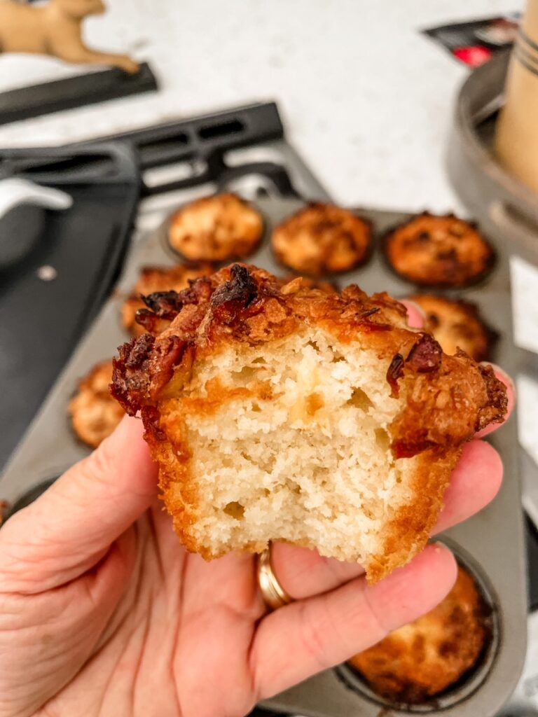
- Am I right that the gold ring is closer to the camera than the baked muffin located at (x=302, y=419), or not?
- Nope
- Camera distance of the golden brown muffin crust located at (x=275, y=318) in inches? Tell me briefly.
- Depth: 7.0 inches.
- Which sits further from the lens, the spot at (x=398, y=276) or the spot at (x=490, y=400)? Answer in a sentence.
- The spot at (x=398, y=276) is the farther one.
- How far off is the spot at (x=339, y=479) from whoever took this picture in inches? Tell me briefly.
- Maybe 7.3 inches.
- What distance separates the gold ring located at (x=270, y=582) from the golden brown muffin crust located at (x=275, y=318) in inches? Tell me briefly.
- Around 3.2 inches, point to point.
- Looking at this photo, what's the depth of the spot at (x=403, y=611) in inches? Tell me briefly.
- Looks like 8.1 inches.
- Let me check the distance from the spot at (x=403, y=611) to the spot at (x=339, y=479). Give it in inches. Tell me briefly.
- roughly 1.7 inches
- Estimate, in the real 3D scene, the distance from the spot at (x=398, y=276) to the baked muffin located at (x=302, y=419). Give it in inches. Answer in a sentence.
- That's roughly 5.1 inches.
